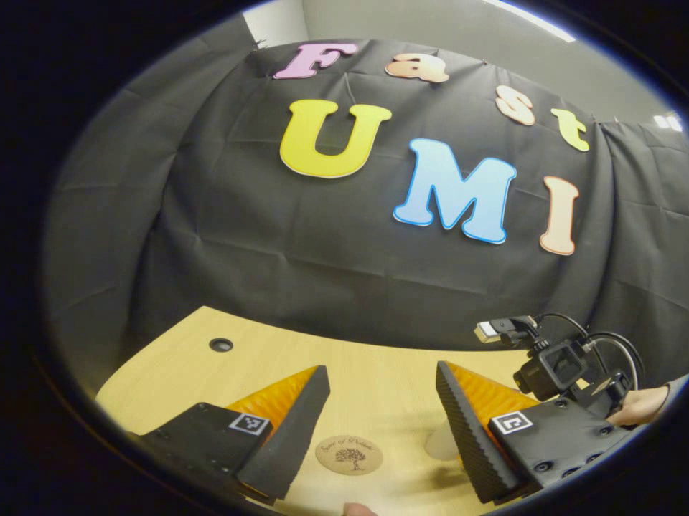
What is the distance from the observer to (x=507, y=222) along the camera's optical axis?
64.6 cm

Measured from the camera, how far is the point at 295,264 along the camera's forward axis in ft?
2.376

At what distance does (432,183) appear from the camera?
0.659 m

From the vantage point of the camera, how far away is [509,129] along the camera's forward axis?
0.601 metres

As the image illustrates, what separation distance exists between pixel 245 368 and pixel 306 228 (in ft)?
1.584

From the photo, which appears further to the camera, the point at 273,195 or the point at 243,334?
the point at 273,195

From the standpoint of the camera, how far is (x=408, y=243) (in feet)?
2.274

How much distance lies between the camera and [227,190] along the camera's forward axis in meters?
0.704

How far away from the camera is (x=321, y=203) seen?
694 millimetres

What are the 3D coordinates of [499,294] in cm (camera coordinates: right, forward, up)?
(54.5, 67.0, -14.6)

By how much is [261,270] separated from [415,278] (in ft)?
1.657

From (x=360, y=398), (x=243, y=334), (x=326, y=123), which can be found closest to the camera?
(x=360, y=398)

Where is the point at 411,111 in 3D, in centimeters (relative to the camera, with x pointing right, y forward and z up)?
(20.6, 63.4, 59.5)

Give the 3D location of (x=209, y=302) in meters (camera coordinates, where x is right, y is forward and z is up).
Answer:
(-0.528, 0.767, -0.182)

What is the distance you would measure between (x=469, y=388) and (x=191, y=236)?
934mm

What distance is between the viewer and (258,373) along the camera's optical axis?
16.03 inches

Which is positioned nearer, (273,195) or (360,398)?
(360,398)

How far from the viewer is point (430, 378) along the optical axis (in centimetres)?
46.4

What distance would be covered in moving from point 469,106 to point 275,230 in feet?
2.923

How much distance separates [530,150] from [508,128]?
13.6 cm

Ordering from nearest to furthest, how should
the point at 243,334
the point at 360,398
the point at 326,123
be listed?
the point at 360,398
the point at 243,334
the point at 326,123

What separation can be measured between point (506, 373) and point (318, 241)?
0.741 meters
